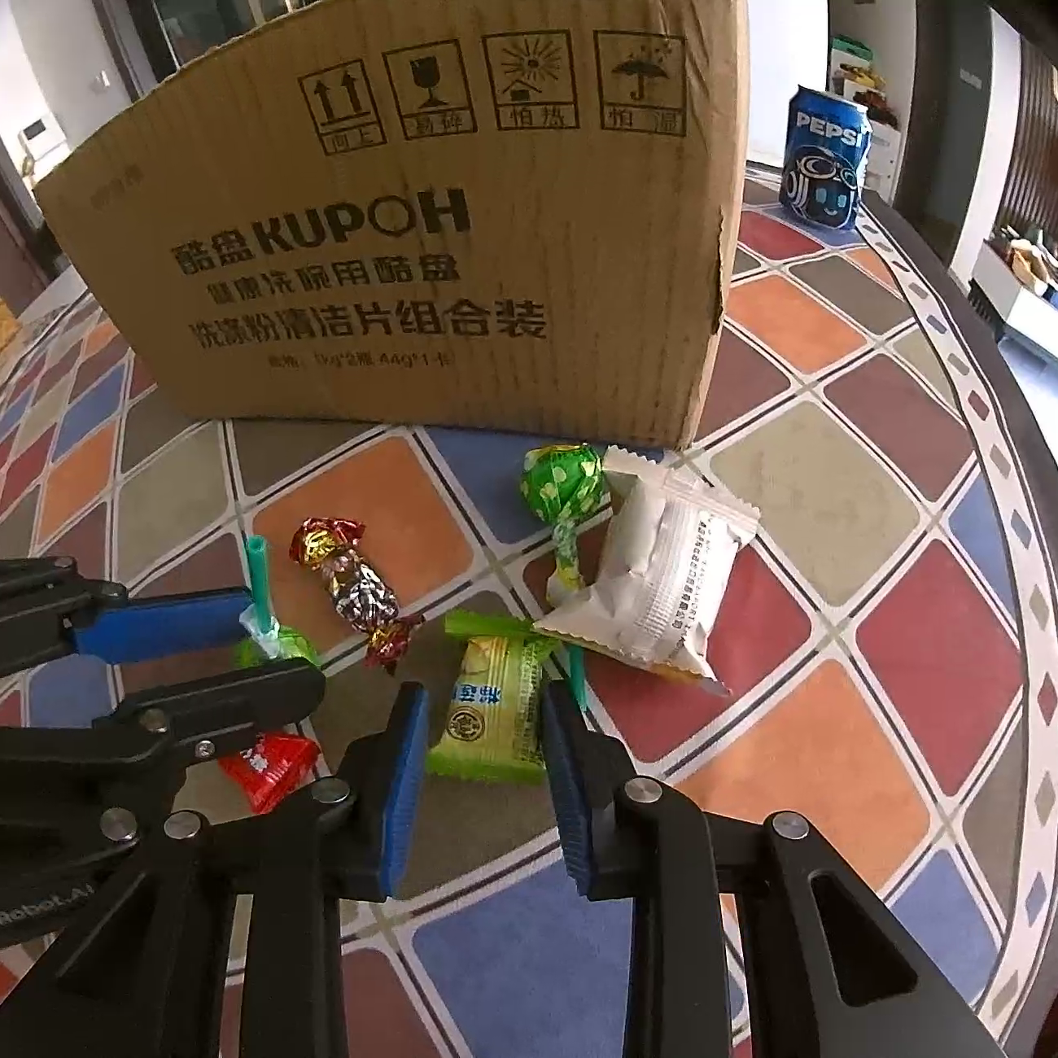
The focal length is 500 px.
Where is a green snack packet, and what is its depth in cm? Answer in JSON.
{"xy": [487, 740], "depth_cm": 11.2}
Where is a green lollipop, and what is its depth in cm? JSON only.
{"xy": [565, 490], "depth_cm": 13.6}
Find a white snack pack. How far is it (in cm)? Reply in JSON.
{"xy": [678, 531], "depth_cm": 11.7}
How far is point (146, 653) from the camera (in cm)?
11.9
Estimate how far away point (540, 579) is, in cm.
14.6
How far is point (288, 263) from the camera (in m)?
0.119
